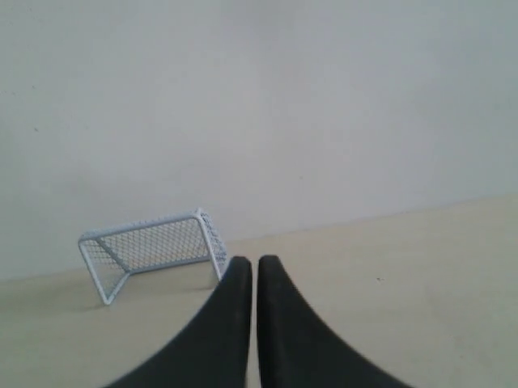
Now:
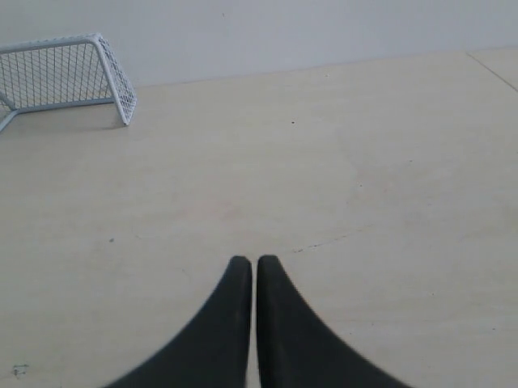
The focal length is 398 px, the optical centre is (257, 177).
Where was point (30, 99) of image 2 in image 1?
[141, 262]
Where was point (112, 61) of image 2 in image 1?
[210, 230]
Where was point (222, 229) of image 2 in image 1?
out of view
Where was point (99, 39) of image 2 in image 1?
[201, 213]
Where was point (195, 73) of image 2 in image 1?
[279, 228]
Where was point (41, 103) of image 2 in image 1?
[150, 264]
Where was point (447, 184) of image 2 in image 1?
out of view
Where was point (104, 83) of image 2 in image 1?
[203, 245]
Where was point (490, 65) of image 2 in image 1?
out of view
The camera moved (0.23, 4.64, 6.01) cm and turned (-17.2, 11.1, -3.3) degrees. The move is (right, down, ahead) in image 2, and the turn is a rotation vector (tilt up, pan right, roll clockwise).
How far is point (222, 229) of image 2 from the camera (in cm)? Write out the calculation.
In image 1: out of view, so can't triangulate
Estimated depth ≈ 38.1 cm
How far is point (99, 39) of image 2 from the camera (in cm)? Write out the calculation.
In image 1: (201, 213)
Lens distortion: small
Without the rotation = (201, 213) rotated by (17.2, -11.1, 3.3) degrees = (118, 85)
Parallax in y = 85 - 39 = 46 px
Pixels from centre = 85 - 177 = -92 px
Depth = (focal length · move down - pixels from centre · move ahead) / parallax = (398 · 4.64 - (-92) · 6.01) / 46 = (1846.72 - (-552.92)) / 46 = 2399.64 / 46 = 52.2 cm
